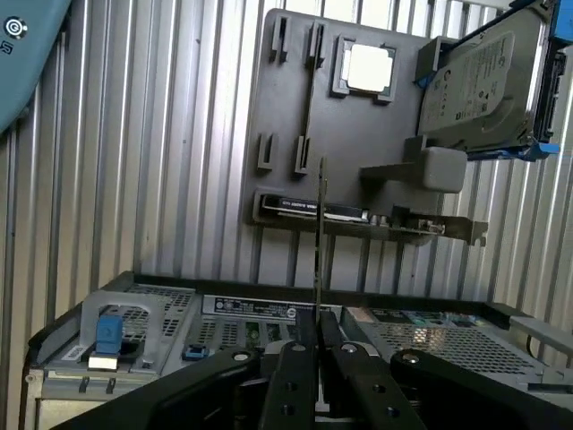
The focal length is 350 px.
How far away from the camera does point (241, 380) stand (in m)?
0.097

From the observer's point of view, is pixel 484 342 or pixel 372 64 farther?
pixel 372 64

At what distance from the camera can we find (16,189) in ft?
1.098

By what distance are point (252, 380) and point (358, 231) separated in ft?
0.956

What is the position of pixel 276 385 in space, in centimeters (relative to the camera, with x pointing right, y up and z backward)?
(-0.2, -4.1, -8.5)

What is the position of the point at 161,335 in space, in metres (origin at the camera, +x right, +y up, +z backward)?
(-0.083, -0.077, -0.233)

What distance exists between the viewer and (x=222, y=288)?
0.354 m

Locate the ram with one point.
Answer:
(320, 233)

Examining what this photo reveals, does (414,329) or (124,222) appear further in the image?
(124,222)

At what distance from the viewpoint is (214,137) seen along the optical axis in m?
0.354

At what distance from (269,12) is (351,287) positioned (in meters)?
0.294

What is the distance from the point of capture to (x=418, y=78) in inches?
14.03

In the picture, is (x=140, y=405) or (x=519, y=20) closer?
(x=140, y=405)

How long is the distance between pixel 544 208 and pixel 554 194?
20 millimetres

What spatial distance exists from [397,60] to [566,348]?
0.300 metres

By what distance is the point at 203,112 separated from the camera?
35.1cm

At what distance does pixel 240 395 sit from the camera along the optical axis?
99mm

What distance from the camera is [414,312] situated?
37.1 cm
